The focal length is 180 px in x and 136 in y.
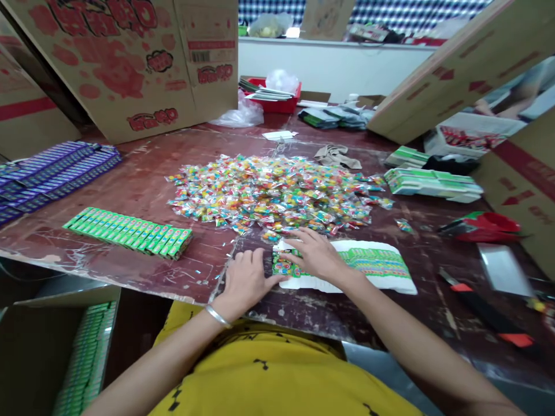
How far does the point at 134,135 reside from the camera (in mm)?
726

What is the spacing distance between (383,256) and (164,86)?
1118 millimetres

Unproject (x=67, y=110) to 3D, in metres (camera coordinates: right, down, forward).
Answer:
(-1.112, -0.688, 0.790)

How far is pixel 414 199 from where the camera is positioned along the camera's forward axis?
70.5 cm

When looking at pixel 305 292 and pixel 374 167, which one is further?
pixel 374 167

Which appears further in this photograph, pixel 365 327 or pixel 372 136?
pixel 372 136

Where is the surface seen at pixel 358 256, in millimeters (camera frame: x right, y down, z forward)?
(183, 153, 463)

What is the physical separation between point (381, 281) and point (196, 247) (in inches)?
16.85

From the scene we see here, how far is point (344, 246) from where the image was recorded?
47.9 cm

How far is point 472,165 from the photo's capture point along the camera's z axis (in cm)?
83.8

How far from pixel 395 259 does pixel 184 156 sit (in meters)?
0.832

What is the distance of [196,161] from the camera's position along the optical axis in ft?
2.231

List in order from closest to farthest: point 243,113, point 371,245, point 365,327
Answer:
1. point 365,327
2. point 371,245
3. point 243,113

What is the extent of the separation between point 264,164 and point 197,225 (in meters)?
0.300

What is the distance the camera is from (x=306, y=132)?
100.5cm

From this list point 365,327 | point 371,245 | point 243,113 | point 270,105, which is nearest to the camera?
point 365,327

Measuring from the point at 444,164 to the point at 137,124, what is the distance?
128.4cm

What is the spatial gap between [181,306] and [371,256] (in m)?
0.503

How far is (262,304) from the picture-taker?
361 mm

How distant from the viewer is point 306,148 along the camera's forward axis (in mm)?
869

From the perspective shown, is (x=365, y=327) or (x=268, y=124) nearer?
(x=365, y=327)

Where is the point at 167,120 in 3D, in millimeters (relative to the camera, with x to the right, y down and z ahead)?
(-527, -559, 788)

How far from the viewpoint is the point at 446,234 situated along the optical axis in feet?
1.910
